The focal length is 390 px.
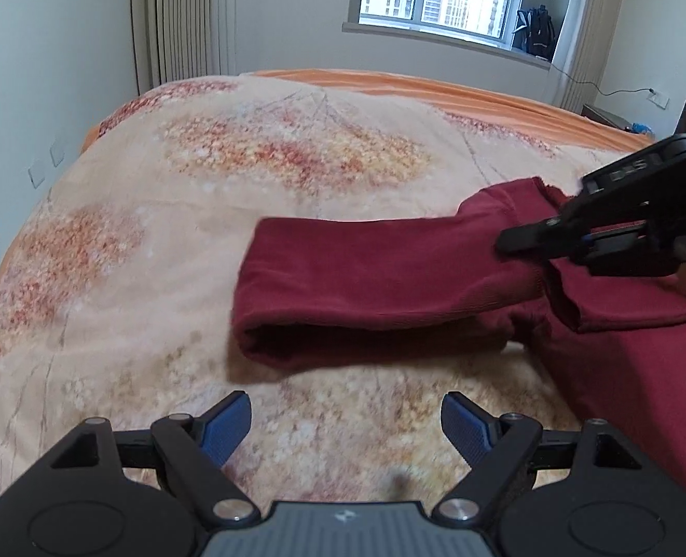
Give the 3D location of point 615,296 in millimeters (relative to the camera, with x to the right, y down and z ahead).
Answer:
(262, 13, 306)

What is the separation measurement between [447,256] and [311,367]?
106 mm

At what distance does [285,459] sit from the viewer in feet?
0.58

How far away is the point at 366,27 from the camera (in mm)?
2031

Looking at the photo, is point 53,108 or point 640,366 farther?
point 53,108

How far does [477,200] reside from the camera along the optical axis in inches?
14.16

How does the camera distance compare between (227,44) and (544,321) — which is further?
(227,44)

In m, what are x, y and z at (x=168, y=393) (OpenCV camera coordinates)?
(-0.099, 0.064, 0.196)

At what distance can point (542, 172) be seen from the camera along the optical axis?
0.46 meters

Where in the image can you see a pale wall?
(5, 100)

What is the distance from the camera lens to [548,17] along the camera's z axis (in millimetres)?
2157

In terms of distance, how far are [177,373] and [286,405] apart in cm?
6.8

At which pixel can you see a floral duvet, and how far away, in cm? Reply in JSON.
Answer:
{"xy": [176, 215], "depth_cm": 29.2}

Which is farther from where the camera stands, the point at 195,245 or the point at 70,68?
the point at 70,68

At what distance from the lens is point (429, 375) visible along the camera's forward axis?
232 mm

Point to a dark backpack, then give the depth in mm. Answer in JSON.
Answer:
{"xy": [537, 31], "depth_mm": 2250}

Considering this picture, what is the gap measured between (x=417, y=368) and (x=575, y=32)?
9.402 feet

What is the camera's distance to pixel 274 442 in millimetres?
185

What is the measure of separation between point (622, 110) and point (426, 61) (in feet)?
4.60

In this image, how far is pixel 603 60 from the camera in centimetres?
197.5
